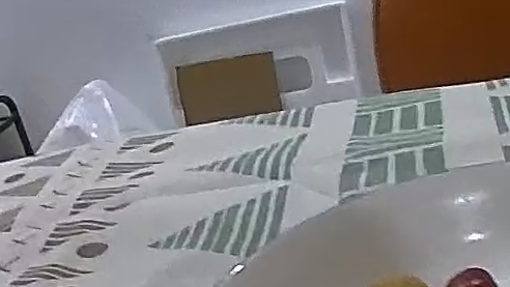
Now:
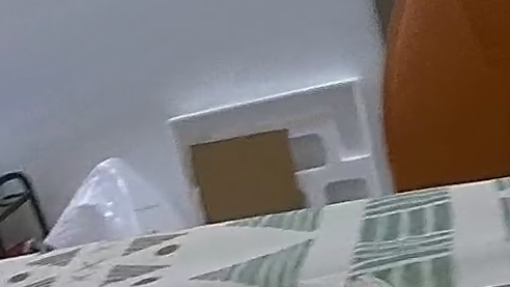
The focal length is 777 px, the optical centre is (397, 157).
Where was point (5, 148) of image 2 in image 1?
out of view
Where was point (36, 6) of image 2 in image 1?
out of view
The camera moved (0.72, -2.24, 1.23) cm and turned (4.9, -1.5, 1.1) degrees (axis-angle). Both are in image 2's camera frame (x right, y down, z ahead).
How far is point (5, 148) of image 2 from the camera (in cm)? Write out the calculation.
In image 1: out of view, so can't triangulate
Depth by eye: about 186.0 cm
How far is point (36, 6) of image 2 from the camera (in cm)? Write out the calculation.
In image 1: out of view, so can't triangulate
Depth by eye: about 172.7 cm
